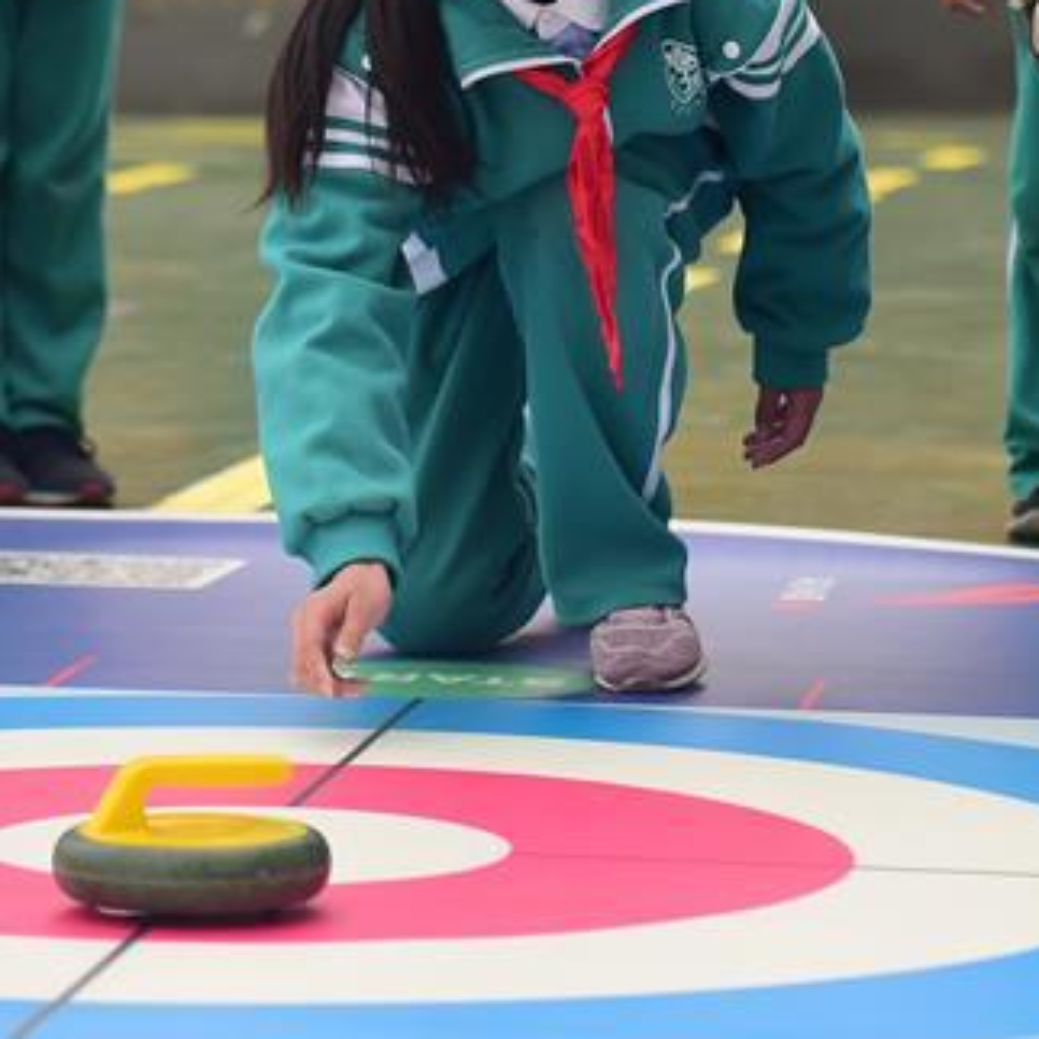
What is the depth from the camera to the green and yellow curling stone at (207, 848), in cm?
478.1
